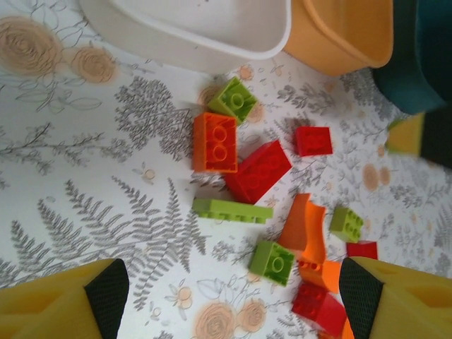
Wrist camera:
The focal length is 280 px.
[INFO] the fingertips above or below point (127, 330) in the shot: Above
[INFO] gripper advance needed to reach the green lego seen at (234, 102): 184 mm
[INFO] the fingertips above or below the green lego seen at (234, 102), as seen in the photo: Below
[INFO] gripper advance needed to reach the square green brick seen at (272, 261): 117 mm
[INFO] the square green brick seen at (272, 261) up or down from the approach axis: Down
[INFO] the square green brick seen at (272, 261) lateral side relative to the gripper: Right
